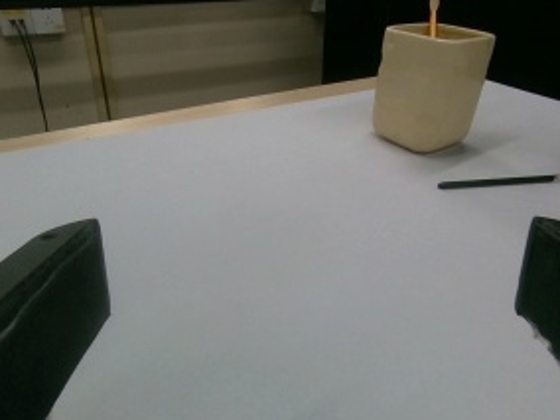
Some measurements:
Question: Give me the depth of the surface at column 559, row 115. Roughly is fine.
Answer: Roughly 552 millimetres.

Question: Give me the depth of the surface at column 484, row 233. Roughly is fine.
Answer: Roughly 317 millimetres.

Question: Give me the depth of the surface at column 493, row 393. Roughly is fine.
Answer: Roughly 203 millimetres.

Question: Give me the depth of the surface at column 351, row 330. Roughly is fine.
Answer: Roughly 232 millimetres.

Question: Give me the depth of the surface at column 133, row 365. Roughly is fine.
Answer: Roughly 205 millimetres.

